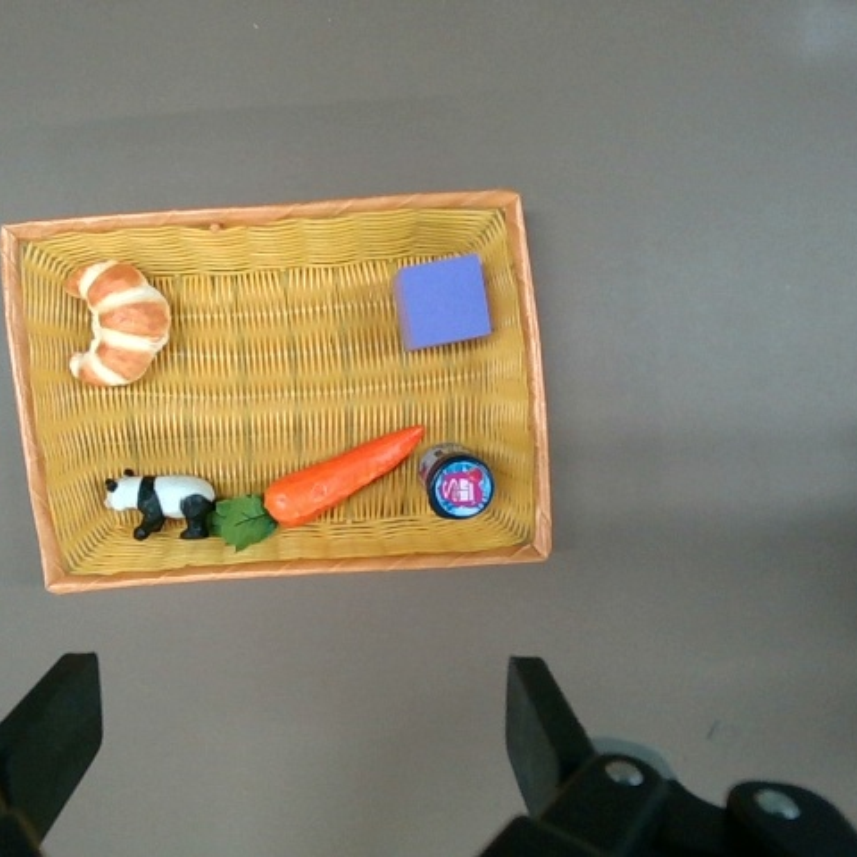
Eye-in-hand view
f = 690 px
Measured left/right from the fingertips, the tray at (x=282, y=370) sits 4.4 centimeters left.
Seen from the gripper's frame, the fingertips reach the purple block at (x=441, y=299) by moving 8.0 centimeters right, 13.3 centimeters up and 36.2 centimeters forward.
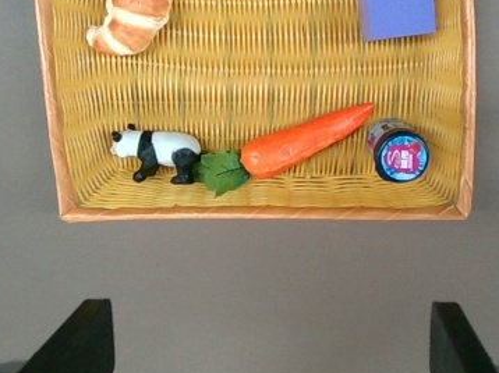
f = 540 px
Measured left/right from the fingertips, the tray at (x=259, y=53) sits 3.7 centimeters left.
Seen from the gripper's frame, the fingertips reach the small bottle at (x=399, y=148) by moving 9.2 centimeters right, 1.8 centimeters up and 31.6 centimeters forward.
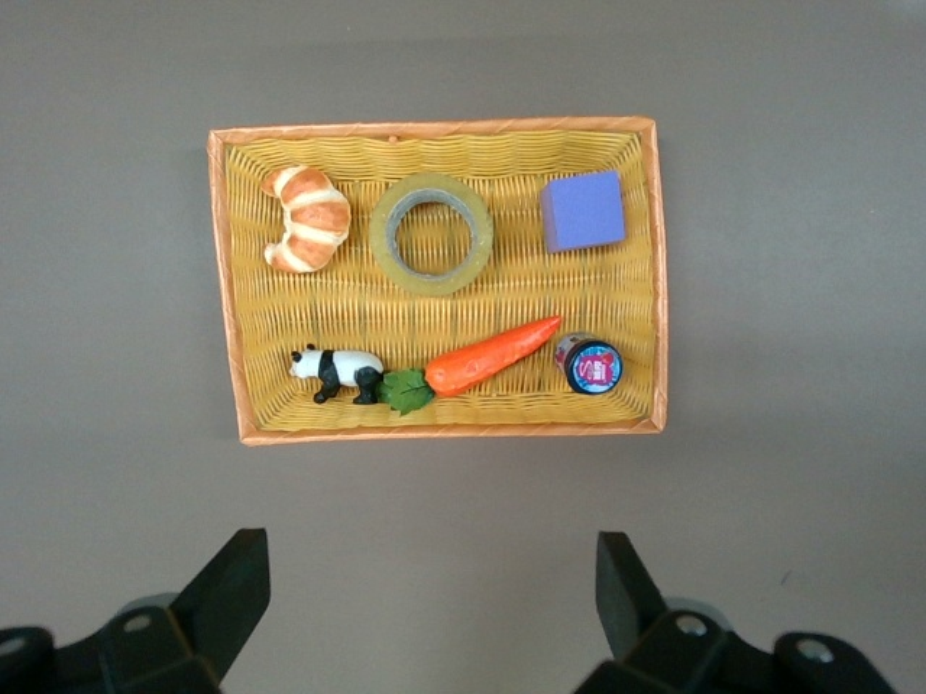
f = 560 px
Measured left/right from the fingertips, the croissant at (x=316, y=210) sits 12.6 centimeters left.
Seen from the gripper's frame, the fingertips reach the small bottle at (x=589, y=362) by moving 11.4 centimeters right, 2.7 centimeters up and 32.0 centimeters forward.
